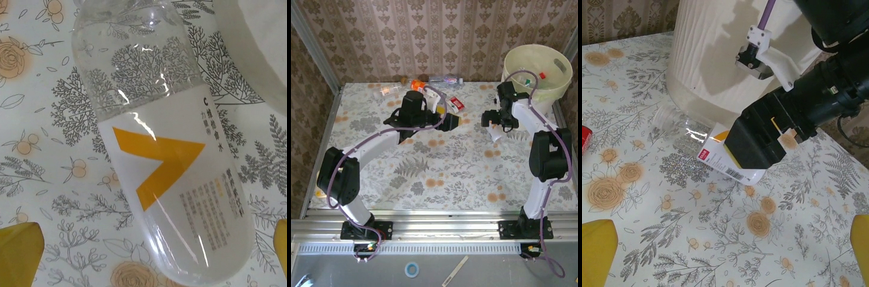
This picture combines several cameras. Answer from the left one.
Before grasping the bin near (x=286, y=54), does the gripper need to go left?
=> No.
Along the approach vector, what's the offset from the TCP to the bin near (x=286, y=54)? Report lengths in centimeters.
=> About 9.7 centimeters.
